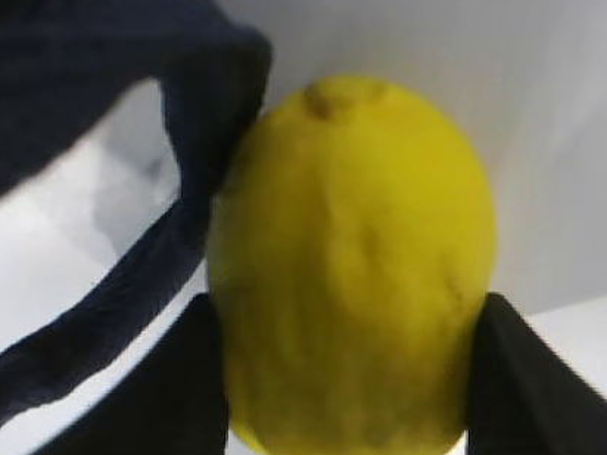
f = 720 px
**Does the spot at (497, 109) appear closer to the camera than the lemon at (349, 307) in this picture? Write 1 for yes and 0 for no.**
0

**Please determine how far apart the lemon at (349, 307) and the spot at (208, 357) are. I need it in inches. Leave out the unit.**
0.8

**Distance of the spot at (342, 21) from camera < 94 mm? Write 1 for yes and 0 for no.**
0

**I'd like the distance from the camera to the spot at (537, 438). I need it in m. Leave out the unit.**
0.078

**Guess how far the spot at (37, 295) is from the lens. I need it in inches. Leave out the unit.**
7.4

